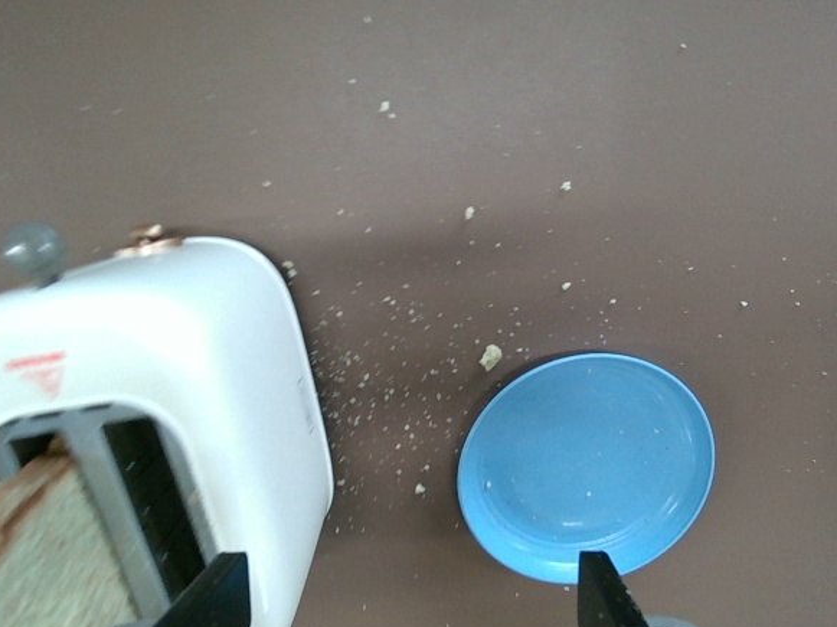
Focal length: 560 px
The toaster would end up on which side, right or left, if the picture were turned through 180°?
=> Right
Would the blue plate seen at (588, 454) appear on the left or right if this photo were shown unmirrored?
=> Right
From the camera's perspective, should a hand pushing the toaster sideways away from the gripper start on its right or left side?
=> Right
